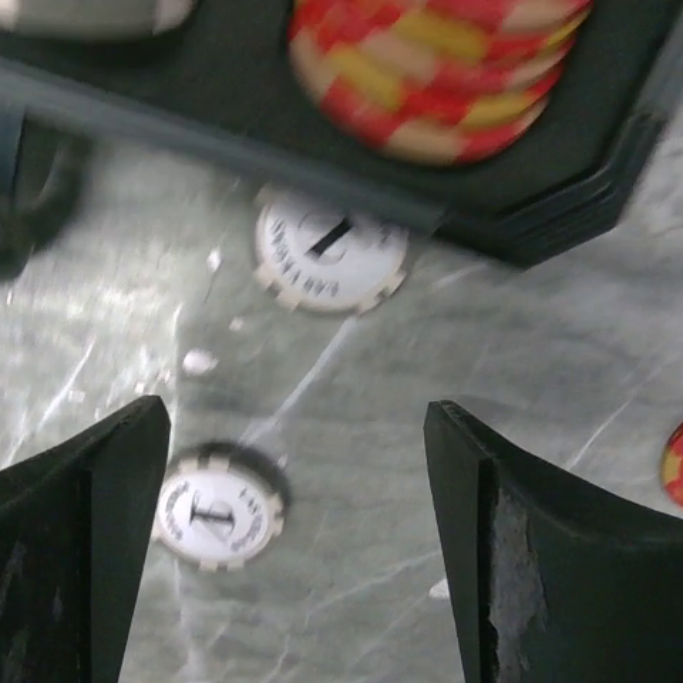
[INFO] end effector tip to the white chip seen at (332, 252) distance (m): 0.04
